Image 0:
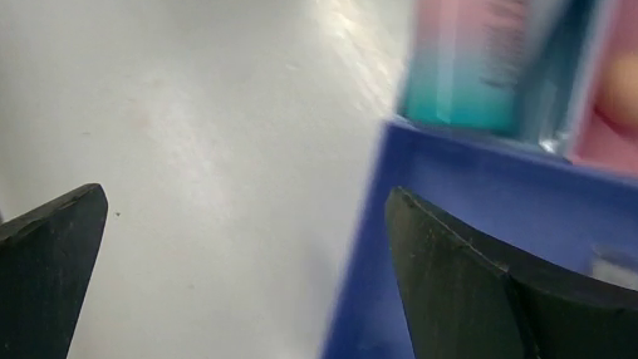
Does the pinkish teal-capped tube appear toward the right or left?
right
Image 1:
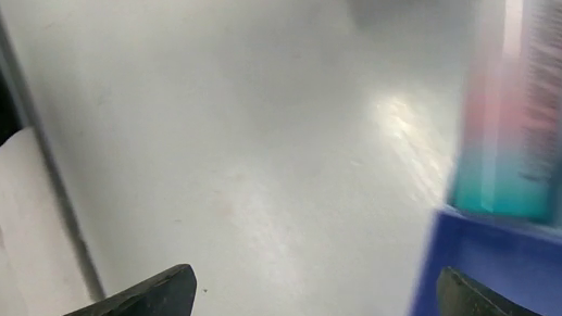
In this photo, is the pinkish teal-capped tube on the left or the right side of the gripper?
right
